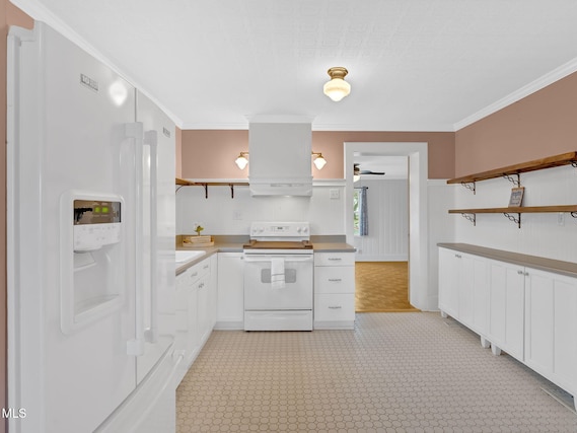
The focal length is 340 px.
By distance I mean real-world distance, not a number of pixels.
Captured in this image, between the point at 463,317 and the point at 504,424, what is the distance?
5.01 ft

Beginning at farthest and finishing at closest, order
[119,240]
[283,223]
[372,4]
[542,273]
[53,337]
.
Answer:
1. [283,223]
2. [542,273]
3. [372,4]
4. [119,240]
5. [53,337]

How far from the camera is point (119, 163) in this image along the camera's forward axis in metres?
1.07

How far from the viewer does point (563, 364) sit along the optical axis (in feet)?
7.02

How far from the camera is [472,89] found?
3118 millimetres

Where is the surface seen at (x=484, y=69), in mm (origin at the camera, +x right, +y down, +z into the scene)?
(1573, -1180, 2674)

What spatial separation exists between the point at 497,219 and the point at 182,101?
3.46 metres

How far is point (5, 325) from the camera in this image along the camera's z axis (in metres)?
0.86

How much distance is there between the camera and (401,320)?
3893mm

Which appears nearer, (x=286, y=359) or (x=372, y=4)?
(x=372, y=4)

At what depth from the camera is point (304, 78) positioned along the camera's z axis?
2.87 metres

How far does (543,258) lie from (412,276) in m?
1.89

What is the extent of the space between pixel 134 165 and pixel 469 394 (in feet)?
8.31

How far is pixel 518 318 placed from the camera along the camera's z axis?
2.56 meters

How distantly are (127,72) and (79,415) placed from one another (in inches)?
104

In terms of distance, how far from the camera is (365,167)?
760 centimetres

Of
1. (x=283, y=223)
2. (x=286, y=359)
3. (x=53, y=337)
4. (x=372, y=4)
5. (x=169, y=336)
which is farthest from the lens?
(x=283, y=223)

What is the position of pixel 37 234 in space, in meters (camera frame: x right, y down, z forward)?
(-0.58, 0.04, 0.80)

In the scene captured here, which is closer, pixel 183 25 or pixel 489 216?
pixel 183 25

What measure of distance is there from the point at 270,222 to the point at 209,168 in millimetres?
1042

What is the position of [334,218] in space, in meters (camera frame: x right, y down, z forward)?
(0.59, 0.03, 4.35)

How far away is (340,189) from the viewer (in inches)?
171

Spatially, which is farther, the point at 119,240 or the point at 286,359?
the point at 286,359
